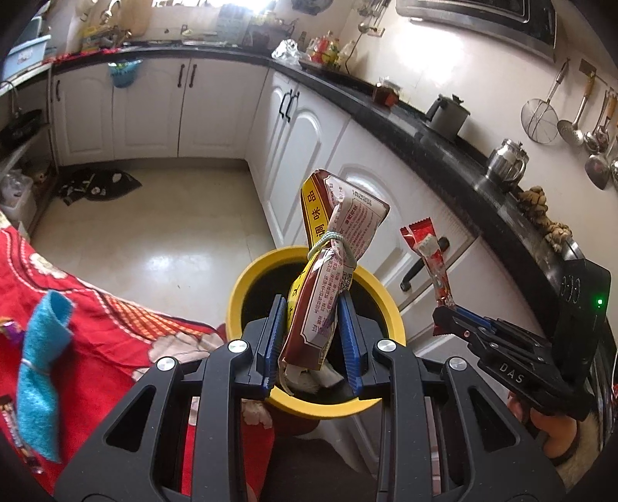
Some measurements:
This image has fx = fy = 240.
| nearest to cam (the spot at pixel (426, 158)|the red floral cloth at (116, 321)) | The red floral cloth at (116, 321) |
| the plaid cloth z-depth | No plaid cloth visible |
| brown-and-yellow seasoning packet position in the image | (328, 270) |
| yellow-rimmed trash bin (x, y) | (247, 282) |
